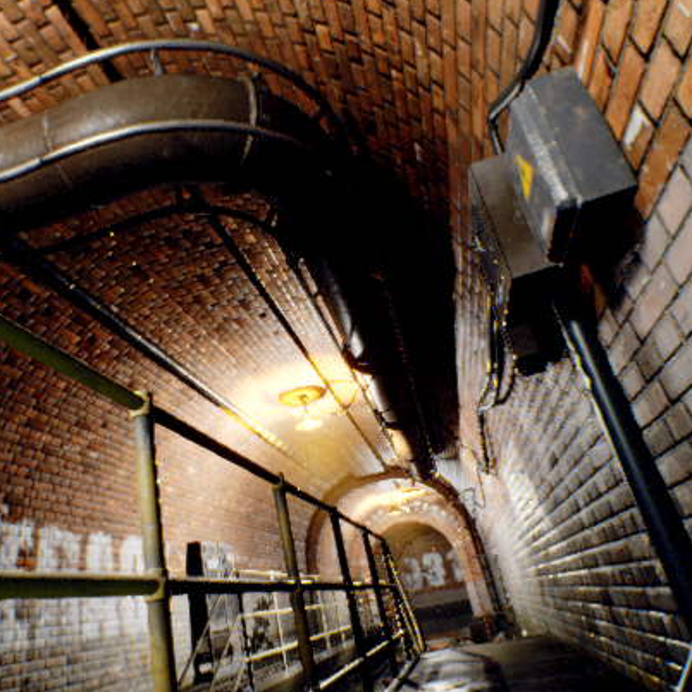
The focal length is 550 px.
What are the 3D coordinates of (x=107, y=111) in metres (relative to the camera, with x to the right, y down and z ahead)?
(-1.05, -1.01, 2.44)

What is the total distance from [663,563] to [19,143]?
9.69 ft

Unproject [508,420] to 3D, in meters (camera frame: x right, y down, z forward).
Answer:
(1.18, 0.58, 4.18)

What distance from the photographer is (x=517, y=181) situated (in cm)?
172

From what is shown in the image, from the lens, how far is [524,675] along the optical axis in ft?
11.1

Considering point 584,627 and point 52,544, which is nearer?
point 584,627

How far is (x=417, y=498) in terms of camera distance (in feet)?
63.9

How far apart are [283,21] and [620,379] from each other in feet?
7.70

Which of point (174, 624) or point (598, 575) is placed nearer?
point (598, 575)

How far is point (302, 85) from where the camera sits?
294 centimetres

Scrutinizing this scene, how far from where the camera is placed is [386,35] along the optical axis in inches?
100

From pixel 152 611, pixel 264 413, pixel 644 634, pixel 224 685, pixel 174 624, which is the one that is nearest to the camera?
pixel 152 611

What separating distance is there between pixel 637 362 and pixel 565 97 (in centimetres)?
75

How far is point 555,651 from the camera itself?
418 cm

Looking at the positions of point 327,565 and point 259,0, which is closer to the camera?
point 259,0

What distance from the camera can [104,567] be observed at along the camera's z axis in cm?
588

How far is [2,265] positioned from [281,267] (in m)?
2.45

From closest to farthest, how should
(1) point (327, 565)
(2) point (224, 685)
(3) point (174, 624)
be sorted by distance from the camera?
(2) point (224, 685)
(3) point (174, 624)
(1) point (327, 565)

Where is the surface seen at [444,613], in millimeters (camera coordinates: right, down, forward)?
(5619, 15508, 30919)

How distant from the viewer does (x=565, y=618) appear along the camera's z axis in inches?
168

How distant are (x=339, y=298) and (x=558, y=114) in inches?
100

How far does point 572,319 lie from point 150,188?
77.7 inches

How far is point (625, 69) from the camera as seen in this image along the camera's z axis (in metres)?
1.33
